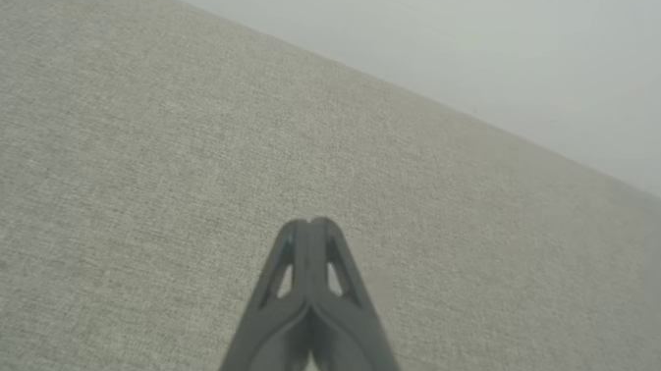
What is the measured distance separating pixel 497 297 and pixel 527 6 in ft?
1.474

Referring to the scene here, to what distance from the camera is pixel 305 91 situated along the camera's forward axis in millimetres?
366

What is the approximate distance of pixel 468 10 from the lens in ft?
1.939

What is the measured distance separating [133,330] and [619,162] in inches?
29.28

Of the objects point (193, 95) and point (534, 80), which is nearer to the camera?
point (193, 95)

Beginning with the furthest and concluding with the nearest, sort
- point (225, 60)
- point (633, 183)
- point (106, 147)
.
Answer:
point (633, 183)
point (225, 60)
point (106, 147)

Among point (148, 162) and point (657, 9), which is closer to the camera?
point (148, 162)

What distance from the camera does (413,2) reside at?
0.588 meters

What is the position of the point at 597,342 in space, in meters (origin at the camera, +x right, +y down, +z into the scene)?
(0.155, 0.091, 0.274)

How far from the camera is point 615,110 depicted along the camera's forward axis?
0.664 metres

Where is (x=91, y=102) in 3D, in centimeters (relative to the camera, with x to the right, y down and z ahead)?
(-13.0, -4.5, 26.0)

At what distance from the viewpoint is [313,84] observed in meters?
0.383

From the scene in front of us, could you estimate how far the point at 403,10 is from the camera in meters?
0.594

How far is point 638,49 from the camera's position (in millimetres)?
614

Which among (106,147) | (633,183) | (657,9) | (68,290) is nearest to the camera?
(68,290)

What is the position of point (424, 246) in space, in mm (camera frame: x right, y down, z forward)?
(54, 35, 275)

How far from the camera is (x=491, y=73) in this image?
63.8cm

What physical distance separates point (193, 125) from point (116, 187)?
0.071 metres

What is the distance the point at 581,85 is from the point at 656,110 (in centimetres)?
12.1

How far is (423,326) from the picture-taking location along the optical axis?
233mm

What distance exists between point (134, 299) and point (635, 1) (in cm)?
65.2

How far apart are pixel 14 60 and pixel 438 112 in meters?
0.325
